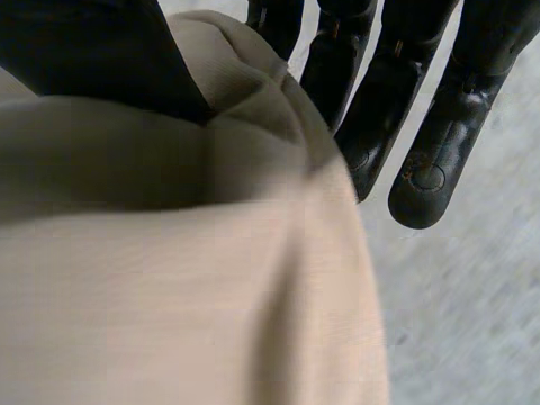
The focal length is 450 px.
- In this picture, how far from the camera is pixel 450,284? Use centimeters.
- 49.1 cm.
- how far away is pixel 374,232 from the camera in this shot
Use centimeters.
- 48.9 cm.
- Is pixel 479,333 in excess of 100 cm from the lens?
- No.
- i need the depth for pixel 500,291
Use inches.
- 19.4 in.
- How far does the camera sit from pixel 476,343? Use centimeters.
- 49.2 cm.
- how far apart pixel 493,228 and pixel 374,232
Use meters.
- 0.138 m.
